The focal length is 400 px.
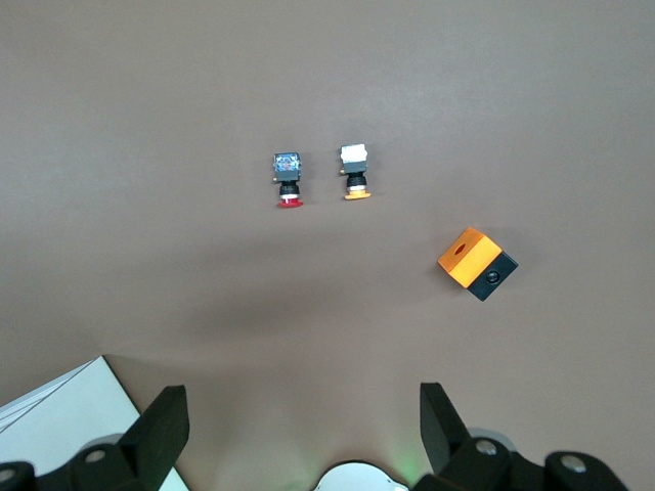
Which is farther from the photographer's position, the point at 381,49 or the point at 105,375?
the point at 105,375

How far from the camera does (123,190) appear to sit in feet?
2.019

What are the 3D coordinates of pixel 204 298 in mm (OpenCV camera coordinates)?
(-206, 84, 647)

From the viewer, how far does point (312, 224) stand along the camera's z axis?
0.612m

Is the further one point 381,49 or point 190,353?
point 190,353

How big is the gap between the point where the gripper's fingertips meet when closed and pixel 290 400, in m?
0.557

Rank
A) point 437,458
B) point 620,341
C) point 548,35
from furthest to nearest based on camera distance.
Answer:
point 620,341 > point 548,35 > point 437,458

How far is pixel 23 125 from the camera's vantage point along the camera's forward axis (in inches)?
23.66

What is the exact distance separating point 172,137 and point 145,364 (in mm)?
385

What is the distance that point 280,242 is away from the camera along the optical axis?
2.037 feet

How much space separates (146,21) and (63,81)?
15.6 centimetres

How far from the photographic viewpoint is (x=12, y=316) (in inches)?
26.39

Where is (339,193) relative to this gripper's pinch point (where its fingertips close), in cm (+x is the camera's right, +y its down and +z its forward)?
(2.5, -14.0, 43.6)

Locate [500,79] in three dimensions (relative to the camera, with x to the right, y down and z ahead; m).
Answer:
(0.241, -0.237, 0.553)

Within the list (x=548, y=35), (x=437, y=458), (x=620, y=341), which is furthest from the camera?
(x=620, y=341)

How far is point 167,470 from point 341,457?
649 millimetres

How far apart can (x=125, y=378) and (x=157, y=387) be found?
0.188 ft

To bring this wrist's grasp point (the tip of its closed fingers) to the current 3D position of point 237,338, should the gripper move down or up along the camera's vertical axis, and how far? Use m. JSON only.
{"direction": "down", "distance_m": 0.092}

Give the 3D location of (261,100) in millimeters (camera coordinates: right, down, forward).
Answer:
(-100, -214, 576)

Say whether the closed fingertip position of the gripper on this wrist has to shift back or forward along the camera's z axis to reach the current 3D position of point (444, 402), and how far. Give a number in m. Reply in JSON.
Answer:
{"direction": "back", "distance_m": 0.033}

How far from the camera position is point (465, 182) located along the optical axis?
0.587 m

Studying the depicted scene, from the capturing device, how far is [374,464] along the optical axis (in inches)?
27.52

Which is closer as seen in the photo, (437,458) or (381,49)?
(437,458)

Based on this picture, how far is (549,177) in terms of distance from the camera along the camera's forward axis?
0.578 metres

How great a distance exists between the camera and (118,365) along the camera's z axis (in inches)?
26.79

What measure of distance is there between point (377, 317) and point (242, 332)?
22.4 centimetres

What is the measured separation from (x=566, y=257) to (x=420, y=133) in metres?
0.295
